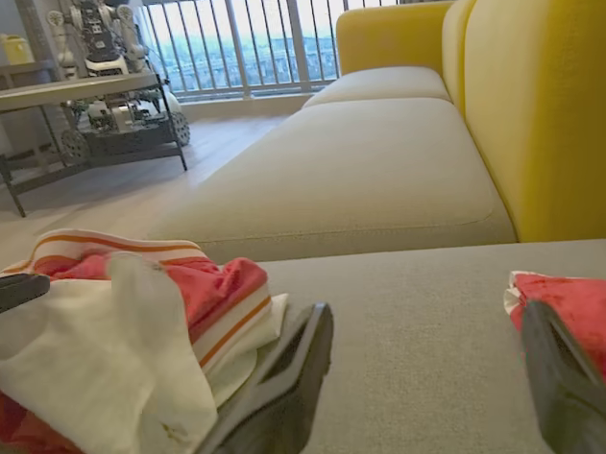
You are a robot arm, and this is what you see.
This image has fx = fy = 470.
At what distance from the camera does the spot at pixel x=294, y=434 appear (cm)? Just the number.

8.4

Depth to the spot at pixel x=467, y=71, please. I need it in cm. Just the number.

137.6

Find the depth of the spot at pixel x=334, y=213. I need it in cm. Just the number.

69.2

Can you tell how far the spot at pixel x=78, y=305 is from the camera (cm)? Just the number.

26.5

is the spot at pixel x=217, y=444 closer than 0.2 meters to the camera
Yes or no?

Yes.

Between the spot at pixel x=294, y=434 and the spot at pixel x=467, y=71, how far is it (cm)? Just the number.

146.6

